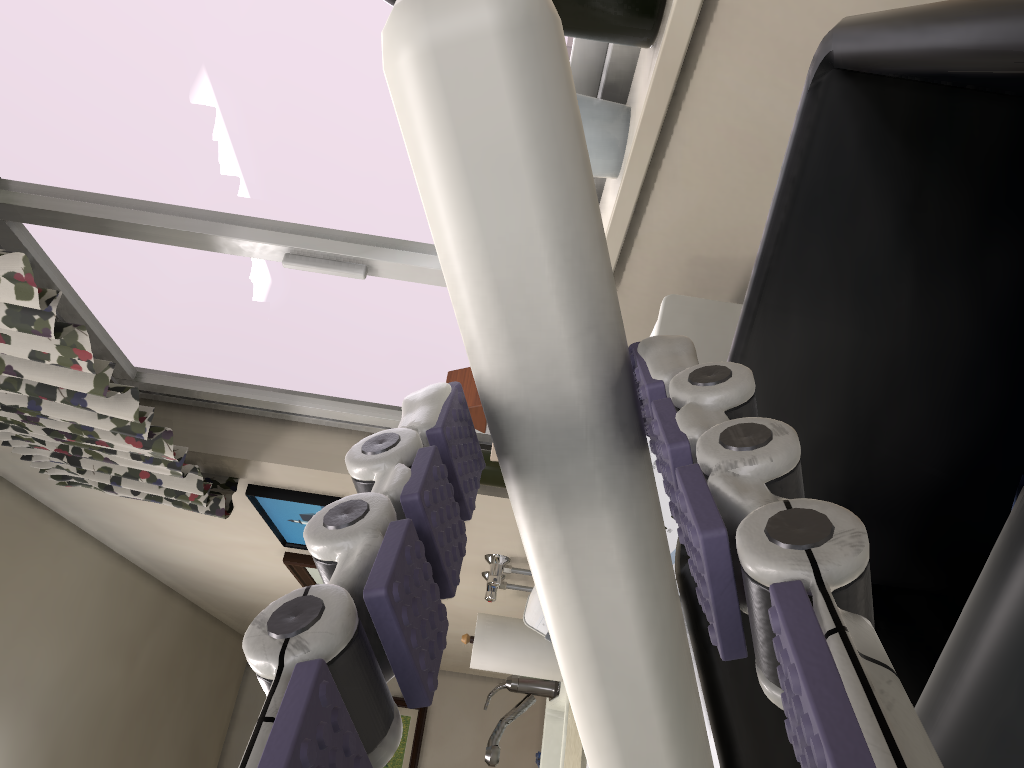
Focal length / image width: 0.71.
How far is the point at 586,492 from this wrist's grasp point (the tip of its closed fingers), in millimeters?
16

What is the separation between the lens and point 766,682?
9.5cm

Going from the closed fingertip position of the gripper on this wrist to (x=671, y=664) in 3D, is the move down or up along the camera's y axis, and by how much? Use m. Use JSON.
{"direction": "down", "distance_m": 0.055}

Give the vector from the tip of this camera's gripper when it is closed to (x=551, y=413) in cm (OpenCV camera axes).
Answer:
(-0.1, -0.7, 0.2)

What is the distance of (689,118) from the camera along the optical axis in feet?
2.058

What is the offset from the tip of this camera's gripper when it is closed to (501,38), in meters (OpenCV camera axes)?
(-0.010, -0.071, -0.025)

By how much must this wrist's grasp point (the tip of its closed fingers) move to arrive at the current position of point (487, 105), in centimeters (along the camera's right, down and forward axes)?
(-1.3, -6.1, -2.1)

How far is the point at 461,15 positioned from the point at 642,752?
0.567ft

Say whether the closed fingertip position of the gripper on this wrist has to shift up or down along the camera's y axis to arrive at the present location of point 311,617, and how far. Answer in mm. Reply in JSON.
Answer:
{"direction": "down", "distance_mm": 18}

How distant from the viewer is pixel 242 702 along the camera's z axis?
13.609 feet

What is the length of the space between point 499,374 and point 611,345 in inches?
0.92

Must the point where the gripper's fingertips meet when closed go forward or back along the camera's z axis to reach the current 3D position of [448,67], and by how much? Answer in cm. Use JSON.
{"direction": "back", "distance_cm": 2.3}

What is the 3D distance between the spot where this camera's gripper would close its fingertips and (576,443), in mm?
7

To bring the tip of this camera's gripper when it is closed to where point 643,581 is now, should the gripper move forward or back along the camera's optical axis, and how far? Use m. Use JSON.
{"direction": "forward", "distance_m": 0.019}

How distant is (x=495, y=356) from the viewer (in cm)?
14.8

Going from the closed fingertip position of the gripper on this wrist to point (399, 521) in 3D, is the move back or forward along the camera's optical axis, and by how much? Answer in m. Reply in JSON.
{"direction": "back", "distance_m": 0.033}

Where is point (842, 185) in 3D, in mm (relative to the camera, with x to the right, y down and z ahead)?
(166, -100, 372)

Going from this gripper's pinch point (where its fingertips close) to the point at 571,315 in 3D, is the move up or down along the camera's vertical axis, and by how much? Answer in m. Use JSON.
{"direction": "up", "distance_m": 0.026}

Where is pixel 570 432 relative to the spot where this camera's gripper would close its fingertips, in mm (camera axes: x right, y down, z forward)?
(3, -3, 4)

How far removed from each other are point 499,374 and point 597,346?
0.020 metres
